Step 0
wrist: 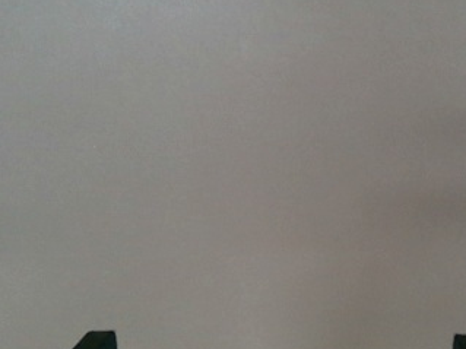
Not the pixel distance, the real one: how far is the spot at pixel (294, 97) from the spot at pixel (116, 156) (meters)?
About 0.217 m.
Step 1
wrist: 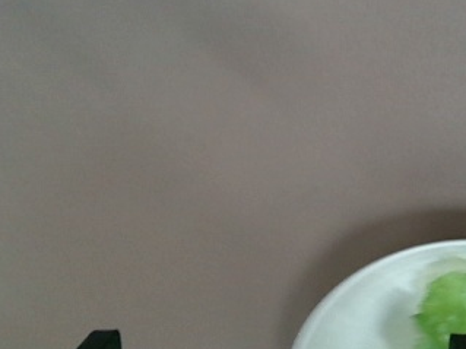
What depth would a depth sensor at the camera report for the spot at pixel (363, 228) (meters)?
About 0.354 m.
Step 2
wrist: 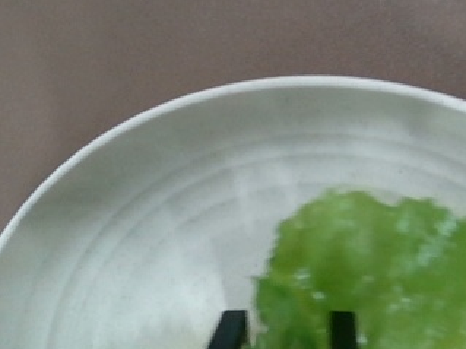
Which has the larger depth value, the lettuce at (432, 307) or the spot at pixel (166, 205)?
The spot at pixel (166, 205).
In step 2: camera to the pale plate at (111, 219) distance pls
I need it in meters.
About 0.174 m.
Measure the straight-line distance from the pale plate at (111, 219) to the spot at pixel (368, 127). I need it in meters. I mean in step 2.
About 0.080 m.
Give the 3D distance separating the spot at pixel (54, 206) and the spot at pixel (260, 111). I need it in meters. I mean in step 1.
About 0.162 m.
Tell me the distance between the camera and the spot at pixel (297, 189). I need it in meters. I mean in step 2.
About 0.163 m.
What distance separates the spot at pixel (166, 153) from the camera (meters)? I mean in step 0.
About 0.667 m.
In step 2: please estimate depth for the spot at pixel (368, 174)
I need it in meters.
About 0.154 m.
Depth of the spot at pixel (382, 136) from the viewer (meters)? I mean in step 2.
About 0.146 m.
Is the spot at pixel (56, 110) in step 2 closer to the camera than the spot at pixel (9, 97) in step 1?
Yes.
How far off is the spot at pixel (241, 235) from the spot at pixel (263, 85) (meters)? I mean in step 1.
About 0.101 m.
